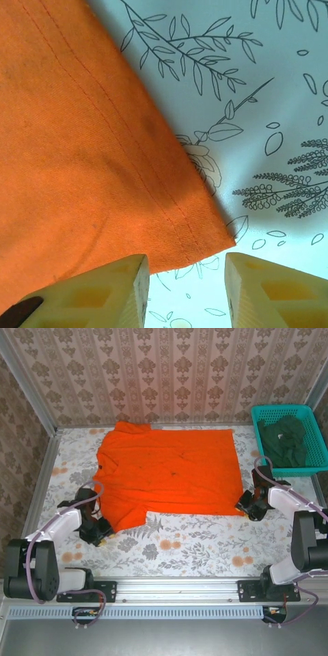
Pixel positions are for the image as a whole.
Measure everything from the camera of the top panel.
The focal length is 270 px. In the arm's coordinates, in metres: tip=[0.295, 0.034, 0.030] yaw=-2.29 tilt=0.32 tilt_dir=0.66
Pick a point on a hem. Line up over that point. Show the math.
Hem: pixel (195, 233)
Spot straight below the gripper: (200, 233)
Error right in the image: about -0.002 m
Error up in the image: about -0.001 m
Image right, in the arm's axes = (cos(yaw), sin(yaw)) = (cos(-2.29), sin(-2.29)) = (-0.659, -0.752)
Image up, in the arm's axes = (-sin(yaw), cos(yaw)) = (0.752, -0.659)
Move = error right * image right + error up * image up = -0.002 * (-0.659, -0.752) + (-0.001) * (0.752, -0.659) = (0.001, 0.002) m
New position = tip + move = (0.295, 0.034) + (0.001, 0.002) = (0.296, 0.036) m
Length of the move = sqrt(0.001^2 + 0.002^2) = 0.002 m
Lined up before the move (within 0.02 m)? 0.002 < 0.02, so yes
